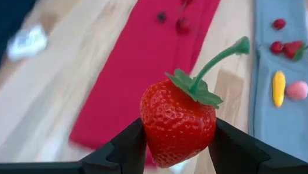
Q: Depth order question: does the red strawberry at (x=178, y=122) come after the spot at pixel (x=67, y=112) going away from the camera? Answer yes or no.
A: No.
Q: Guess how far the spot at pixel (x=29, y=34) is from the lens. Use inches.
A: 10.6 in.
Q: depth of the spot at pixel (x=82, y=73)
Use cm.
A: 26.2 cm.
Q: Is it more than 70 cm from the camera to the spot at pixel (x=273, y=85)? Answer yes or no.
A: No.
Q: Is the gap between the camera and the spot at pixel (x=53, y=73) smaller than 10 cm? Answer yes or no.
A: No.
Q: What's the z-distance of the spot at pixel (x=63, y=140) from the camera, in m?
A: 0.221 m.
